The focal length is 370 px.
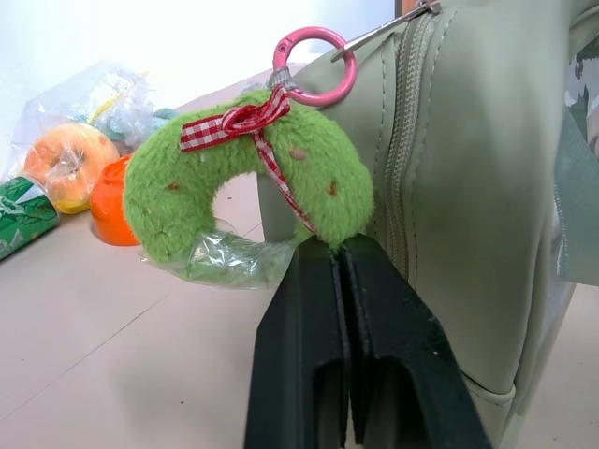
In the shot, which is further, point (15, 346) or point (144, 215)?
point (15, 346)

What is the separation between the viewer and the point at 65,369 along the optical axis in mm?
222

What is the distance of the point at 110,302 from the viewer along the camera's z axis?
0.27 meters

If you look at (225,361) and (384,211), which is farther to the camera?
(225,361)

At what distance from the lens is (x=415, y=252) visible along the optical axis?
0.10 m

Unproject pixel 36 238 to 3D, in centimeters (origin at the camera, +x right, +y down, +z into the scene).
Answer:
(-25.6, 1.3, 35.5)

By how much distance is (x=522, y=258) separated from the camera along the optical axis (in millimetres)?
83

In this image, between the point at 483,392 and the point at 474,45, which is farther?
the point at 483,392

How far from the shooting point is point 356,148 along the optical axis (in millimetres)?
97

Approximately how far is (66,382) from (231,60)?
2.111 ft

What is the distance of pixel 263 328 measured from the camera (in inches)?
2.59

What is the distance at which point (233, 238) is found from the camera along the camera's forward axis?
108 millimetres

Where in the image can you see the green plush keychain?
(248, 182)

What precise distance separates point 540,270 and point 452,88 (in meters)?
0.05

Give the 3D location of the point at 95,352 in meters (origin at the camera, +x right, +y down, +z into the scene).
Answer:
(-0.129, 0.080, 0.230)

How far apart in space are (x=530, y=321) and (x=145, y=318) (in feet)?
0.75

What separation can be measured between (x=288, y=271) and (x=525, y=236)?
5.3cm

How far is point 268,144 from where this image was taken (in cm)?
9.2
